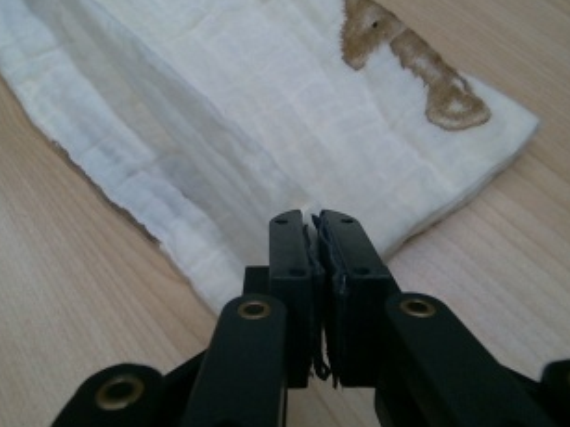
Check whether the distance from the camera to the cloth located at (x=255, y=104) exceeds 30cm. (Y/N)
N
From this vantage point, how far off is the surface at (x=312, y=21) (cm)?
Somewhere near 17.9cm.
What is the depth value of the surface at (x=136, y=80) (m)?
The camera is 0.166m from the surface at (x=136, y=80).
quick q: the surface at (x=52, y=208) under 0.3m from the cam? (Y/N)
Y
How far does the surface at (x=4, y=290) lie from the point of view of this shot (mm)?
Approximately 127mm.
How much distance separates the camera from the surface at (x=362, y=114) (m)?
It's 0.159m away.
